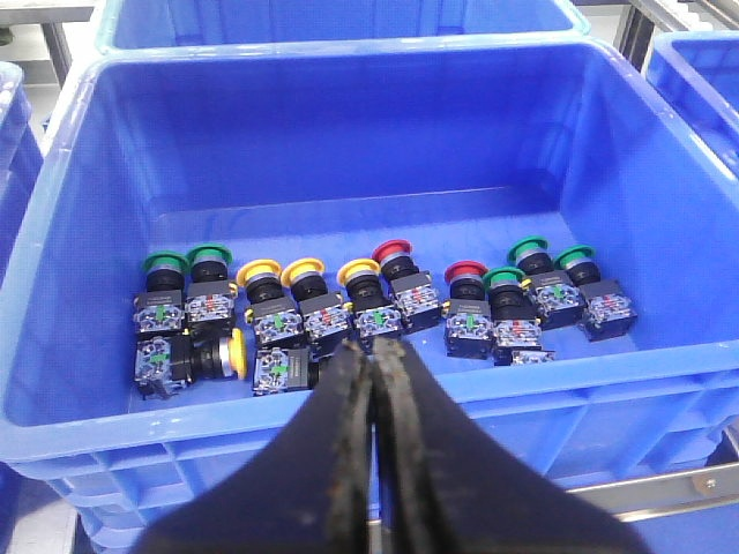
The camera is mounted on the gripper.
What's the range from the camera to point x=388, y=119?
20.0 inches.

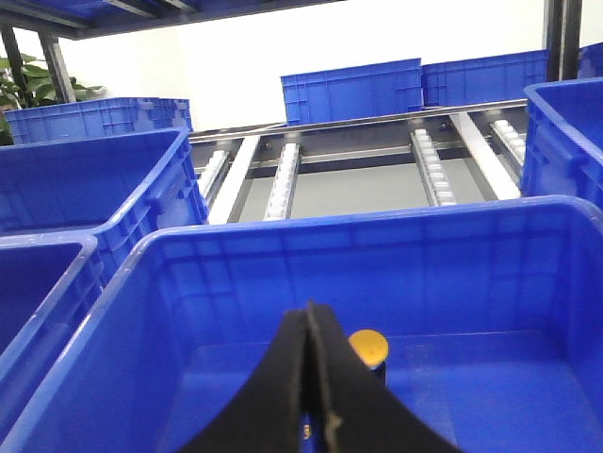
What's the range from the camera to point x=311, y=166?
41.0 inches.

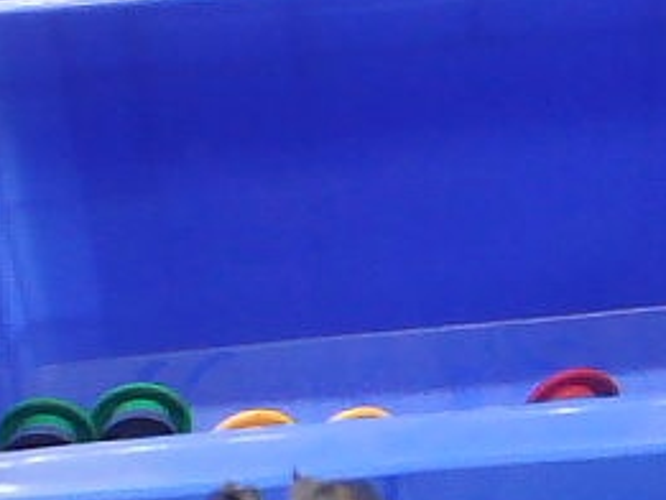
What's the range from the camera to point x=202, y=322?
21.0 inches.

